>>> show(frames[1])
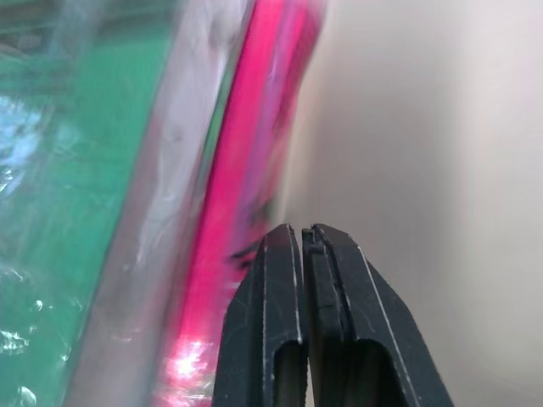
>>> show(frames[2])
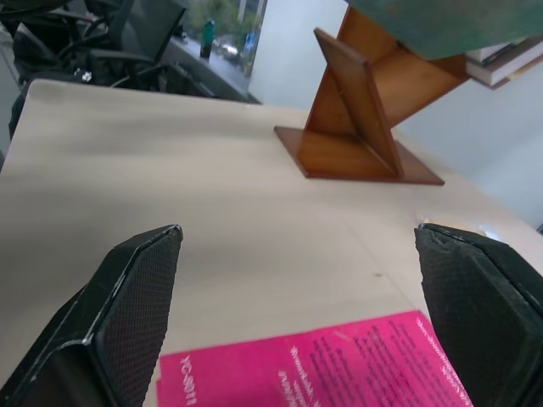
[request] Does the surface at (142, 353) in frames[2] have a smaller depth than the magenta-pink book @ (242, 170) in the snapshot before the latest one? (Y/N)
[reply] Y
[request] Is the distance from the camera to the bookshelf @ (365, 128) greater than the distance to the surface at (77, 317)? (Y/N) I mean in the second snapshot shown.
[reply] Y
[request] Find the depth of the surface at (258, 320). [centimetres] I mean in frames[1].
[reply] 6.2 centimetres
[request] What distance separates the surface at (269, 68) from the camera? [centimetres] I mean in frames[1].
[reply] 11.0 centimetres
